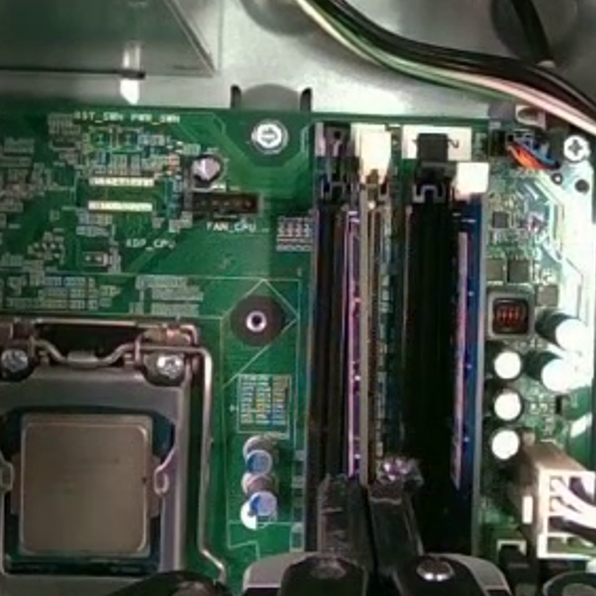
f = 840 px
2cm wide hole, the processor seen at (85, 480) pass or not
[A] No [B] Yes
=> [A] No
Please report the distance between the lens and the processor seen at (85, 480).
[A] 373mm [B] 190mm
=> [B] 190mm
